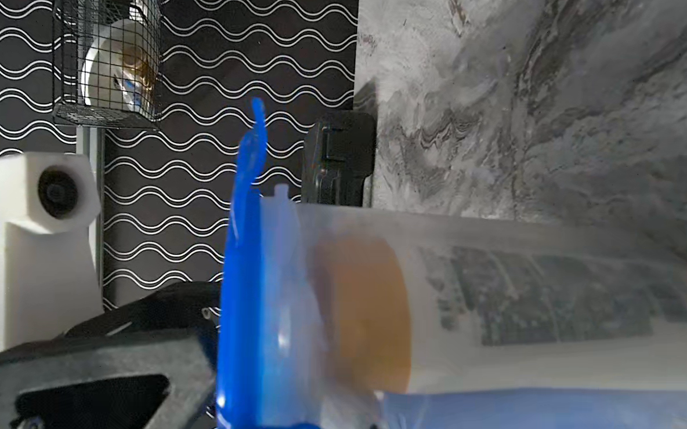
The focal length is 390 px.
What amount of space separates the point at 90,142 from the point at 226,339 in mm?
584

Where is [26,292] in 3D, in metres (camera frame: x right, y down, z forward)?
(-0.124, 0.028, 0.136)

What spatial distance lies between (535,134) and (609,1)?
0.183 ft

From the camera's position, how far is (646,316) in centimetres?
11.4

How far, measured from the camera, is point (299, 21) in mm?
618

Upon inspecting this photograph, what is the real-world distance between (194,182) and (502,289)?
0.563m

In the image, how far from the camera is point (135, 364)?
4.37 inches

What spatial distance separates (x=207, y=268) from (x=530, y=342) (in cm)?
56.4

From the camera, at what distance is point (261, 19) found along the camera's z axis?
60.5 centimetres

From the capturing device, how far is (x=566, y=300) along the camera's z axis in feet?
0.359

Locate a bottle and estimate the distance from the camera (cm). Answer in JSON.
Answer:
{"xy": [542, 314], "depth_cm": 10.5}

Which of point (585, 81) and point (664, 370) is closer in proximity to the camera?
point (664, 370)

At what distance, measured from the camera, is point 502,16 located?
24.0cm

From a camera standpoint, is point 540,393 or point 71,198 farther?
point 71,198

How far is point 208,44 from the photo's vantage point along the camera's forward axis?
58.8cm

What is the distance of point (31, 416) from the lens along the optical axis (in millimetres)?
109

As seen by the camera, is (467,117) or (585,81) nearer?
(585,81)

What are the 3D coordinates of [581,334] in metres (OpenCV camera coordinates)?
(0.060, 0.029, 0.106)
